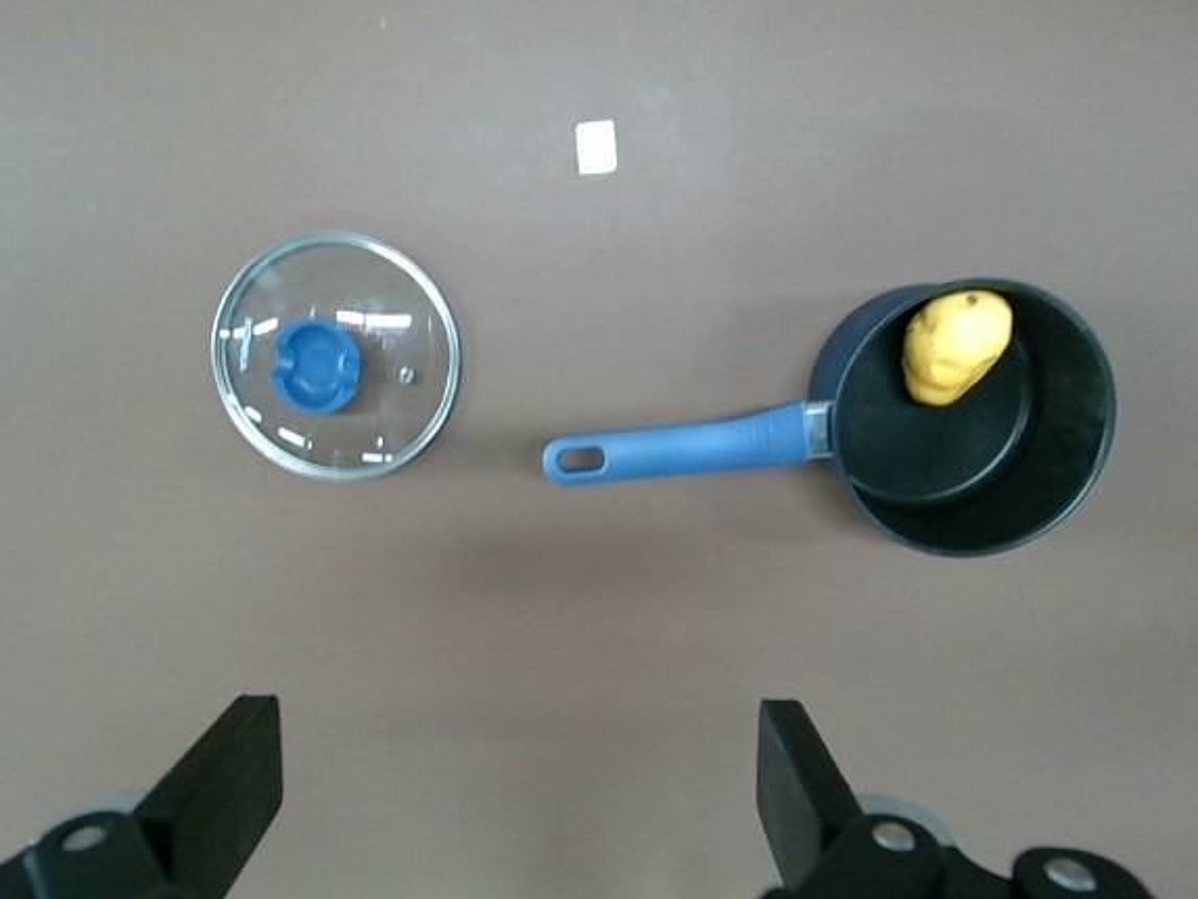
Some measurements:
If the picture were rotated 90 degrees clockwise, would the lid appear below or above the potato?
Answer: Above
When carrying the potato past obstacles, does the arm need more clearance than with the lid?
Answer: No
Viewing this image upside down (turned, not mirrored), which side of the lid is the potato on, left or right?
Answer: Left
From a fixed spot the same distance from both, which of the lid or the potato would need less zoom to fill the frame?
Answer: The lid
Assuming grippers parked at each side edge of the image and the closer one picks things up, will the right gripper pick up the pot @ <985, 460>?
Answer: Yes
